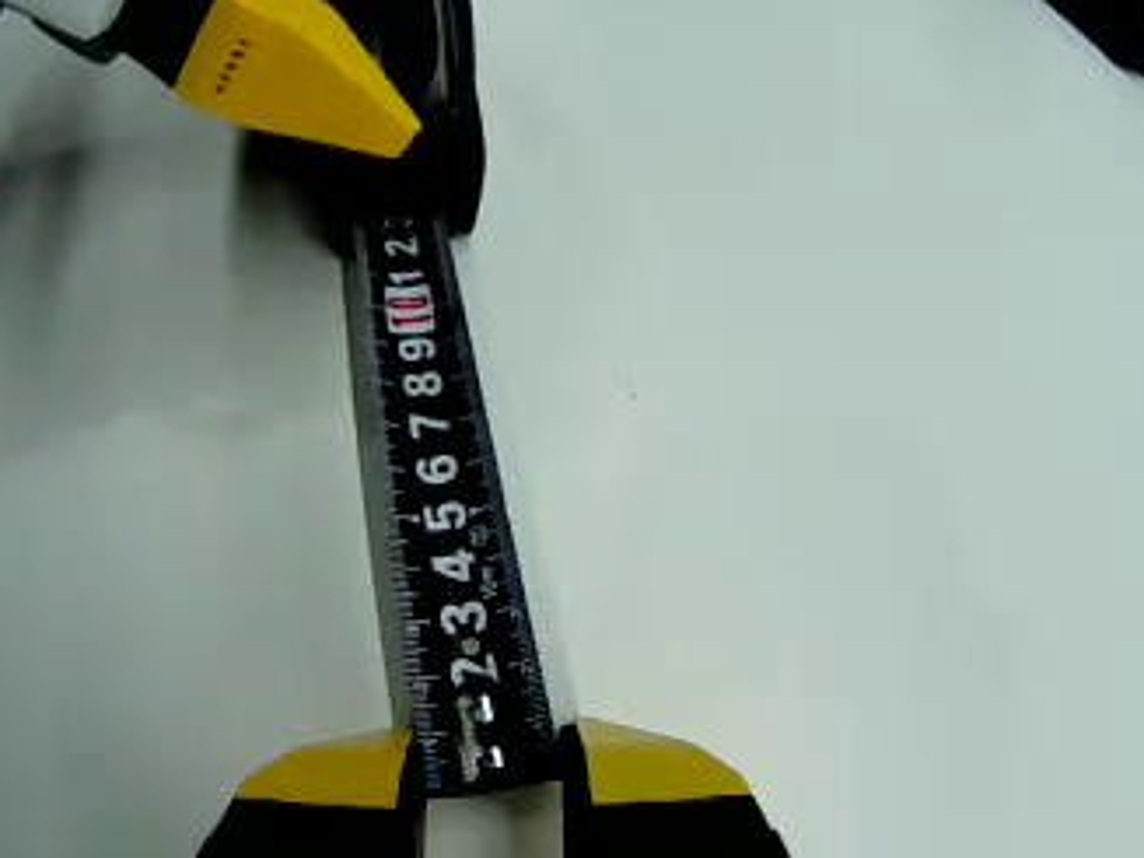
(1) Work out how far the black numbered blade is from the camera's viewpoint. Give it in cm.
Solution: 12.4 centimetres.
(2) the black numbered blade, width
Give it in cm.
Solution: 2.3 centimetres.
